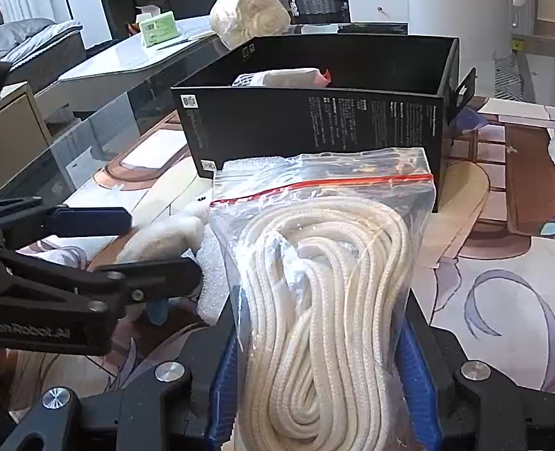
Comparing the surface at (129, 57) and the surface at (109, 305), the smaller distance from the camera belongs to the surface at (109, 305).
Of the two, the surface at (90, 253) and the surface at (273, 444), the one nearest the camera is the surface at (273, 444).
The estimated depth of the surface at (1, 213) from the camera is 195 mm.
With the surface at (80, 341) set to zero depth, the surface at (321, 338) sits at -27 mm.
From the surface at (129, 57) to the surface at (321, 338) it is 1304 mm.
